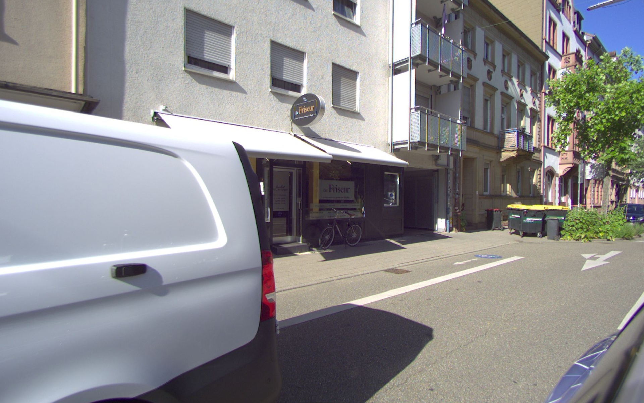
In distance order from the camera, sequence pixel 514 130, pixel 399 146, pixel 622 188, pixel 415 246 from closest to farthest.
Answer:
1. pixel 415 246
2. pixel 399 146
3. pixel 514 130
4. pixel 622 188

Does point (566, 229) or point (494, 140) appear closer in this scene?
point (566, 229)

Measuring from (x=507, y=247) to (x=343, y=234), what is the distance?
19.0ft

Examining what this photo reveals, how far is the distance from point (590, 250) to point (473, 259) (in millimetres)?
4535

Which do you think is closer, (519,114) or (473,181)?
(473,181)

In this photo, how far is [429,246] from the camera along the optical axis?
1085 centimetres

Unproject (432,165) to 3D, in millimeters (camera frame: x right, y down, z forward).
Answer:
(5040, -1351, 14679)

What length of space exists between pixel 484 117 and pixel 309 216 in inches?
490

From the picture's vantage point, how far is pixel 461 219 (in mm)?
15125

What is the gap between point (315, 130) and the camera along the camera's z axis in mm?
9877

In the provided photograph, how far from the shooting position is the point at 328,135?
10220 mm

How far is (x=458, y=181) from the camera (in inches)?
597

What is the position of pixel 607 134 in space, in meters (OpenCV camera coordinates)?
(12.66, -2.63, 14.52)

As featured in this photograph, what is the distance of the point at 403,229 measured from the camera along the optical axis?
602 inches

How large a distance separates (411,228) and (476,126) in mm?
5909

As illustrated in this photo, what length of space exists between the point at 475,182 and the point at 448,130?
5725 mm

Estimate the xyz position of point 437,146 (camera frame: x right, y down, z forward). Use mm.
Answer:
(4312, -1770, 11984)

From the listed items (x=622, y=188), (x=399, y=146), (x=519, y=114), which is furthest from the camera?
(x=622, y=188)

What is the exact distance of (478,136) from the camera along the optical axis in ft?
54.5

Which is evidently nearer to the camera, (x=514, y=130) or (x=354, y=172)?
(x=354, y=172)

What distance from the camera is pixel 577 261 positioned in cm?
834

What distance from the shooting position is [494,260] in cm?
871

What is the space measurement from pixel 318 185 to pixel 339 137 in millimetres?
1676
